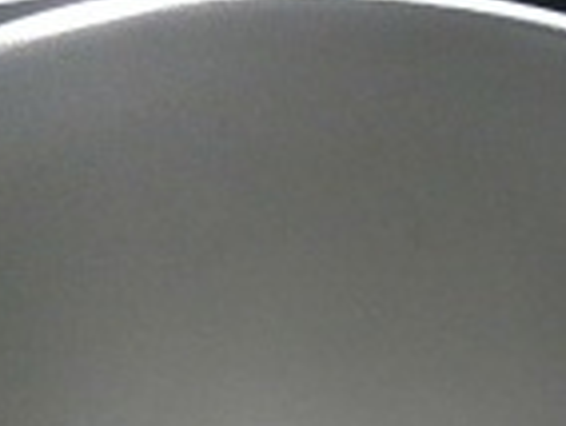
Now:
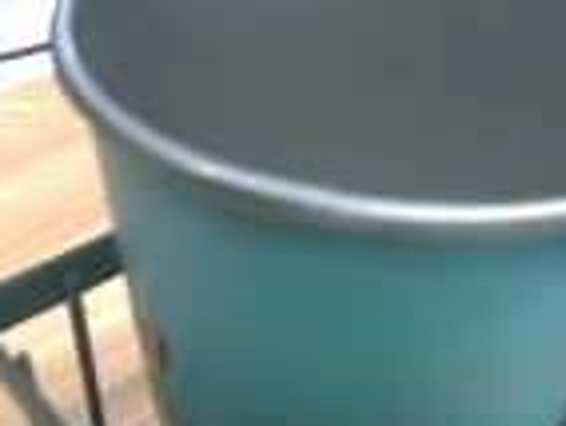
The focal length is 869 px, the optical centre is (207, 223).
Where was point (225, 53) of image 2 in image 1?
out of view
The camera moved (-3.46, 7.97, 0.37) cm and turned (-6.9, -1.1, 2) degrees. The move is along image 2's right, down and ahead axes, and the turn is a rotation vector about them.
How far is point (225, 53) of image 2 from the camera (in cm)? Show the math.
In image 1: out of view, so can't triangulate
Estimated depth ≈ 14.4 cm
